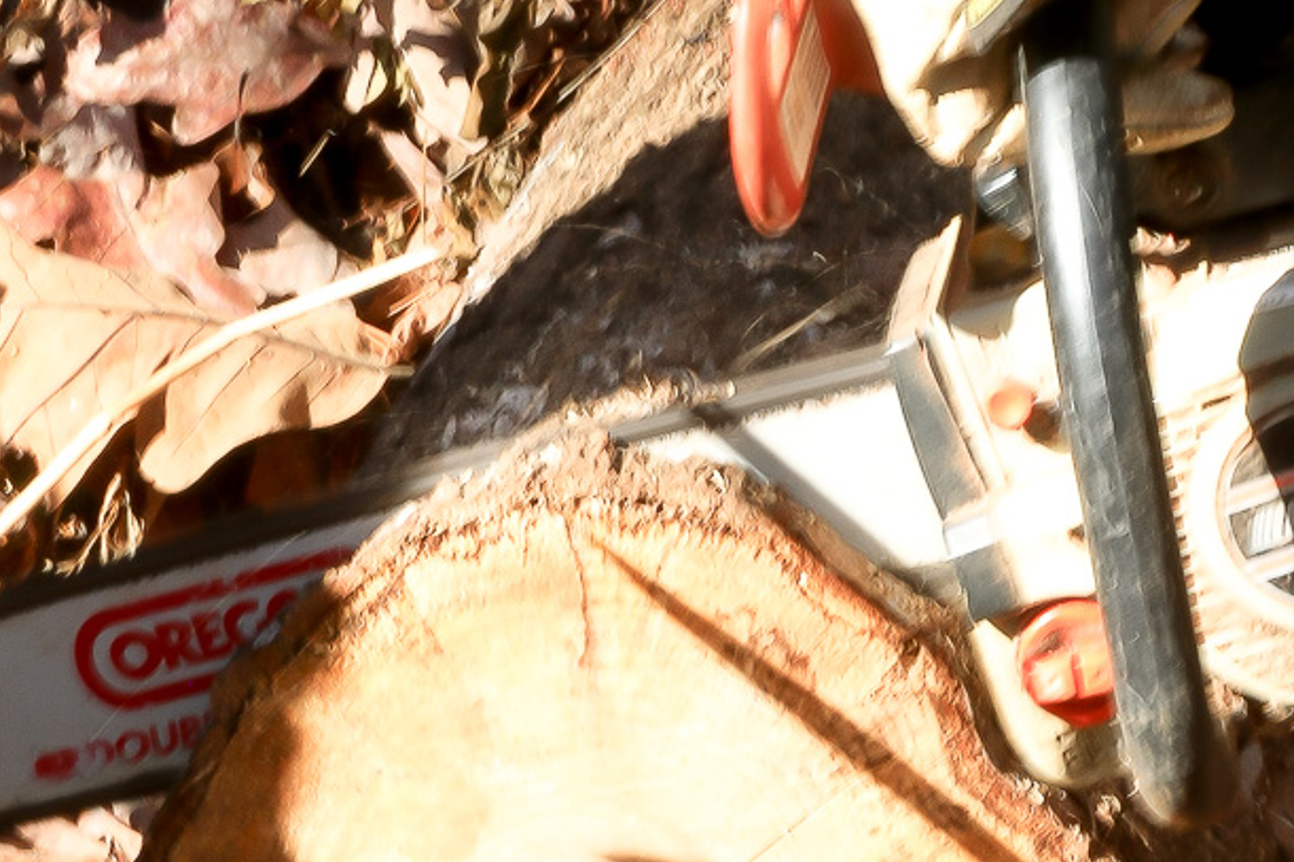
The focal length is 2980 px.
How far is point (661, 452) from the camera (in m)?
1.016
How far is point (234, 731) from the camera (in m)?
1.042
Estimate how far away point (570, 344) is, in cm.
121.4
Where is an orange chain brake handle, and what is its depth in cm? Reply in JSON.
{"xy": [786, 39], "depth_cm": 87.1}
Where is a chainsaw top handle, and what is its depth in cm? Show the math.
Location: (1117, 409)
Endpoints: (1055, 3), (1176, 822)
Size in the image = sqrt((1176 - 1055)^2 + (822 - 3)^2) = 828 px
Actual size: about 23.5 cm
Distance from the camera = focal length * actual size / size in the image = 2980 * 23.5 / 828 = 84.6 cm
